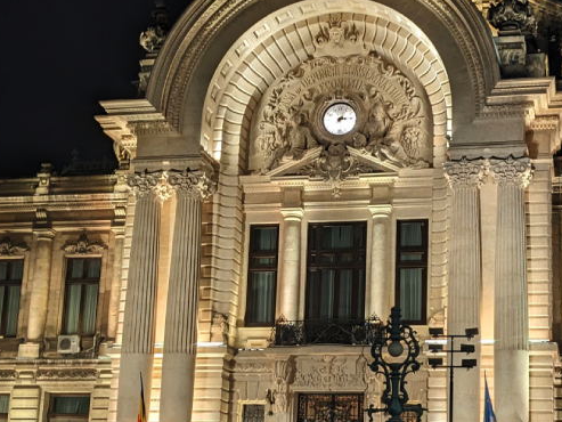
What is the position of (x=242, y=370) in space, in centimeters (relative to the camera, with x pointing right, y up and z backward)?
(-118, -489, -3398)

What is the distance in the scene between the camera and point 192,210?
3374 cm

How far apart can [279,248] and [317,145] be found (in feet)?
11.6

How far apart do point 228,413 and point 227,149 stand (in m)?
8.44

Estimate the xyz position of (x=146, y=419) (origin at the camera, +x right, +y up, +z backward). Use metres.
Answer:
(-3.87, -6.03, -32.22)

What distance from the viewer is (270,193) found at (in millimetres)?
35937

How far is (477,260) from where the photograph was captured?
30.6m

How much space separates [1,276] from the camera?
4045 cm

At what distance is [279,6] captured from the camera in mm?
34687

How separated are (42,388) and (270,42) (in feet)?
46.1

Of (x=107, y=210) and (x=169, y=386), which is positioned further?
(x=107, y=210)

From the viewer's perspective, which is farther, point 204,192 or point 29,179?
point 29,179

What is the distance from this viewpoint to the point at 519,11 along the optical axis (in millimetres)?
34075

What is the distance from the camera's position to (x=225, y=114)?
3607 centimetres

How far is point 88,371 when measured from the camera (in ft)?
124

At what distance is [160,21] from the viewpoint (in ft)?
120

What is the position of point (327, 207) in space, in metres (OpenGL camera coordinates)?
(1.50, 0.12, -35.17)

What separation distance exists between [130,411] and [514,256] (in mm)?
11893

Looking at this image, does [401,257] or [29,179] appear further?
[29,179]

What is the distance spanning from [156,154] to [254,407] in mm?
8345

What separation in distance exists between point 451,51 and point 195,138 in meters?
8.27
